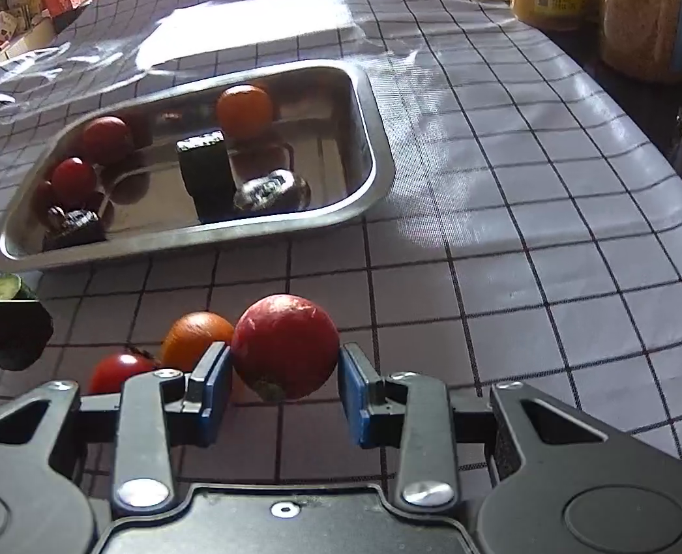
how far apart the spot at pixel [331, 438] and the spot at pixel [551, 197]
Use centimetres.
18.1 cm

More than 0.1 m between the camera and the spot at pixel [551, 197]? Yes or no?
yes

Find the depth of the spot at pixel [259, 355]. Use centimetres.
12.7 cm

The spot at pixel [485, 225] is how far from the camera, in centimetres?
25.3 cm

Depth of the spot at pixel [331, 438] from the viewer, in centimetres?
18.7 cm

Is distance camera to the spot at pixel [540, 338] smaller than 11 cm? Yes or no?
no

